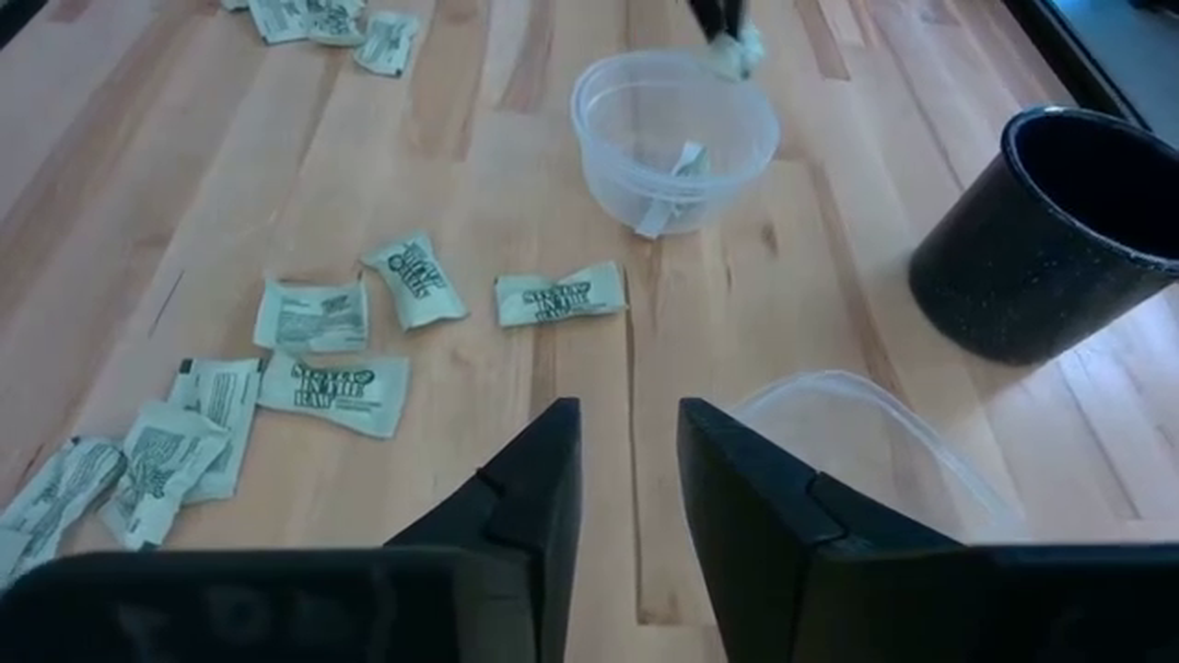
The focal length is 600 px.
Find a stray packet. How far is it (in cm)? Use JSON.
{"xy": [428, 301], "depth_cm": 27.4}
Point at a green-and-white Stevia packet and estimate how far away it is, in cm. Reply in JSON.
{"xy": [538, 301], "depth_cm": 28.6}
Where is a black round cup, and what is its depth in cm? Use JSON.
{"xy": [1050, 249], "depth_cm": 24.9}
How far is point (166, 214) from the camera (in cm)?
29.2
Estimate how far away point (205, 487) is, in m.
0.221
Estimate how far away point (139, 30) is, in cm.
36.8
